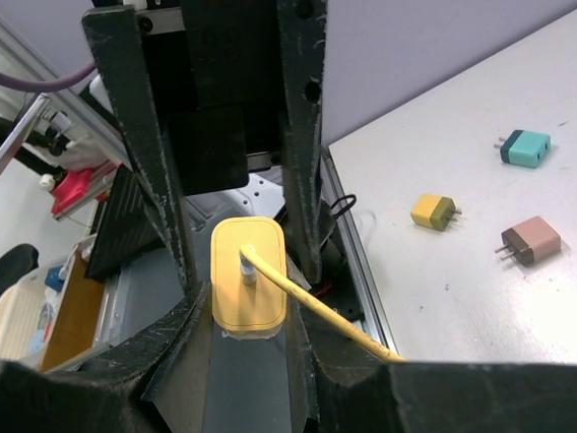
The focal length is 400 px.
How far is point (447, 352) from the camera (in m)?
0.454
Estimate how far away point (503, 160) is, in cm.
54.9
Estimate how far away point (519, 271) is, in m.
0.460
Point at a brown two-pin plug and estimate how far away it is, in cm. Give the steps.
Position in the image: (530, 241)
Edge pixels: (518, 225), (536, 261)
Apparent size = sqrt((536 - 518)^2 + (261 - 225)^2) = 40 px
Actual size: about 4.6 cm
Distance = focal length * actual size / apparent size = 400 * 4.6 / 40 = 46.0 cm
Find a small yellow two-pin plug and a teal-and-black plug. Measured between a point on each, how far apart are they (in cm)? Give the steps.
Small yellow two-pin plug: at (433, 212), depth: about 53.7 cm
Teal-and-black plug: at (525, 147), depth: about 51.7 cm
Difference in the image plane: about 14.2 cm
Depth difference = 53.7 - 51.7 = 2.0 cm
Distance = sqrt(difference in the image plane^2 + depth difference^2) = sqrt(14.2^2 + 2.0^2) = 14.3 cm
